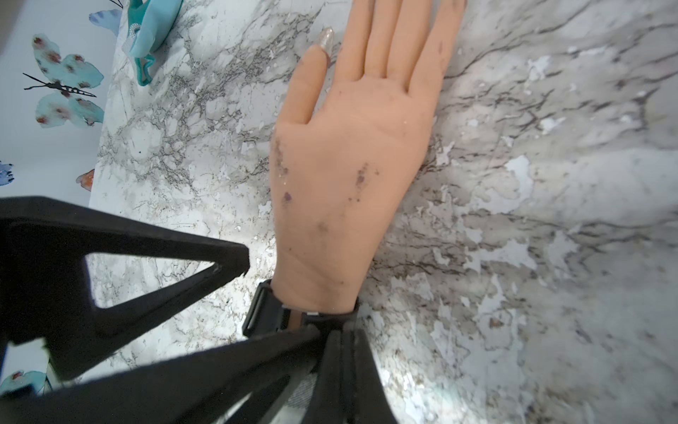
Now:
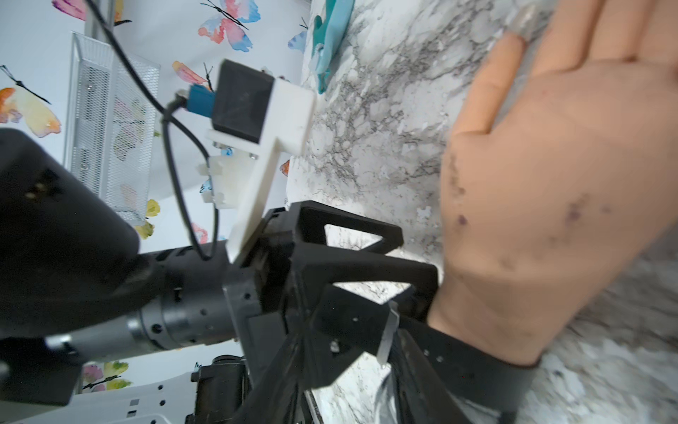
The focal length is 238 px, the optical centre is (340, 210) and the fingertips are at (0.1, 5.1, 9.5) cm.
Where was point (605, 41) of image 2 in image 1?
[370, 62]
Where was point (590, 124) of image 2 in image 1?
[364, 114]
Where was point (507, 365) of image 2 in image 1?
[335, 316]
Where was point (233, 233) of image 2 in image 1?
out of view
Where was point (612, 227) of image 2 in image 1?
[381, 185]
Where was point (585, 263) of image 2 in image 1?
[370, 216]
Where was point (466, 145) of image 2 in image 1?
[288, 131]
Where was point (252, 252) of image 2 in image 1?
out of view
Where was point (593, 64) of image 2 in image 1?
[366, 77]
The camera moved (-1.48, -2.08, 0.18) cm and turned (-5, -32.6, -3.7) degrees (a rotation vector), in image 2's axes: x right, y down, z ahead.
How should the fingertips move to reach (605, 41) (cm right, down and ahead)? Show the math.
Same point in image 1: (370, 62)
Lens distortion: small, but non-square pixels can throw off triangulation
Estimated depth ≈ 8.8 cm
Right of the camera ≈ 9.9 cm
Down from the camera ≈ -5.9 cm
From the fingertips = (right, down, depth) − fingertips = (9.9, -5.9, 8.8) − (0.1, 5.1, 9.5) = (9.8, -11.0, -0.7) cm
Between the fingers? no
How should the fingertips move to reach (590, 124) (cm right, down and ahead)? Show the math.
Same point in image 1: (364, 114)
Lens distortion: small
With the camera's turn undone = (364, 114) rotated by (5, 32.6, 3.7) degrees = (545, 64)
Parallax in y = 64 − 124 = -60 px
Pixels from centre = 64 − 210 = -146 px
Depth = (focal length × move down − pixels from centre × move ahead) / parallax = (238 × (-2.08) − (-146) × 0.18) / (-60) = (-495.04 − (-26.28)) / (-60) = -468.76 / (-60) = 7.8 cm
Right of the camera ≈ 8.3 cm
Down from the camera ≈ -2.7 cm
From the fingertips = (right, down, depth) − fingertips = (8.3, -2.7, 7.8) − (0.1, 5.1, 9.5) = (8.2, -7.8, -1.7) cm
Between the fingers? no
